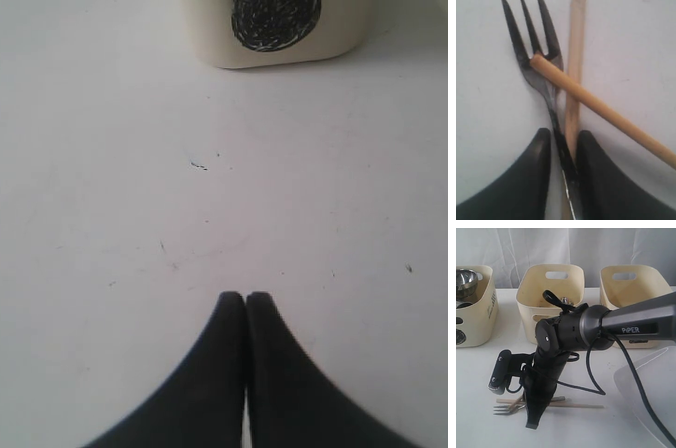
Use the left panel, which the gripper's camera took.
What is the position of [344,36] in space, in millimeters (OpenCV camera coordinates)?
(91, -143, 343)

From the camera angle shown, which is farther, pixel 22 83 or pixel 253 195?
pixel 22 83

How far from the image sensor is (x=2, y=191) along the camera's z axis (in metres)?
0.305

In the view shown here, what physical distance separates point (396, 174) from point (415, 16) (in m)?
0.199

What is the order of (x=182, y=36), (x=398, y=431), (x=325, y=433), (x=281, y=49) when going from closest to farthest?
(x=325, y=433) → (x=398, y=431) → (x=281, y=49) → (x=182, y=36)

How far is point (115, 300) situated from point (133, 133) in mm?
135

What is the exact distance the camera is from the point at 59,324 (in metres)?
0.238

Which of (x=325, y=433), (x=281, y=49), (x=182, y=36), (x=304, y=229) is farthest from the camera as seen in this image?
(x=182, y=36)

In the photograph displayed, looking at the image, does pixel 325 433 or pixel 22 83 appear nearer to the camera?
pixel 325 433

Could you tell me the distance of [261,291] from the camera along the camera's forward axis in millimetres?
238

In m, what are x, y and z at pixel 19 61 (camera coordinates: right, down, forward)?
(-0.177, -0.142, 0.403)

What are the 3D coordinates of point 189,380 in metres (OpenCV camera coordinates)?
(-0.006, 0.026, 0.078)

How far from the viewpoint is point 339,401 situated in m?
0.072

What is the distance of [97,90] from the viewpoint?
36.7 cm

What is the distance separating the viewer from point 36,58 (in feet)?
1.327

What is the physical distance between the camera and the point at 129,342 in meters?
0.228

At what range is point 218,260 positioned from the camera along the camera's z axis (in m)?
0.254

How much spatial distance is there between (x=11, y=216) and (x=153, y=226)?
0.091m

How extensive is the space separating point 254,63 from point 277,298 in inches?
7.82

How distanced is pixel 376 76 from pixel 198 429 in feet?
1.109

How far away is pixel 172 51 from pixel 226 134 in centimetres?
12.3

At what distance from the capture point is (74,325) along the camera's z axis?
0.237m

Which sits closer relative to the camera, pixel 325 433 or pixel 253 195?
pixel 325 433
